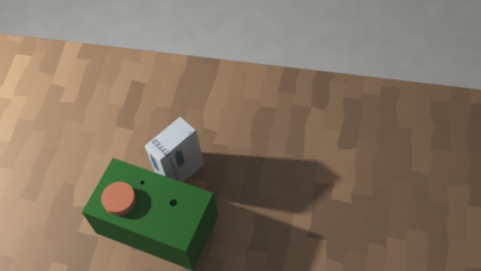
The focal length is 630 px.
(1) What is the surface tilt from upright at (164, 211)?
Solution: About 90 degrees.
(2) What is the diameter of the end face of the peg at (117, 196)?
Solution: About 3.9 centimetres.
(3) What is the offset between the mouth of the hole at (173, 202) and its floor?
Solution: About 0.7 centimetres.
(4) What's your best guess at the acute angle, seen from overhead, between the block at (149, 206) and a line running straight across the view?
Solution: About 22 degrees.
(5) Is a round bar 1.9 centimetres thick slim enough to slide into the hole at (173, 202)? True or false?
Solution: False.
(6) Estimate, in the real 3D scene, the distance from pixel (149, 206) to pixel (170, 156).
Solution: About 6.7 centimetres.
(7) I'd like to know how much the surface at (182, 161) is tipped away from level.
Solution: About 90 degrees.
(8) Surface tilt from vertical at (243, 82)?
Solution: About 90 degrees.
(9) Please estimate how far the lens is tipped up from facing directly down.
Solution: About 31 degrees.
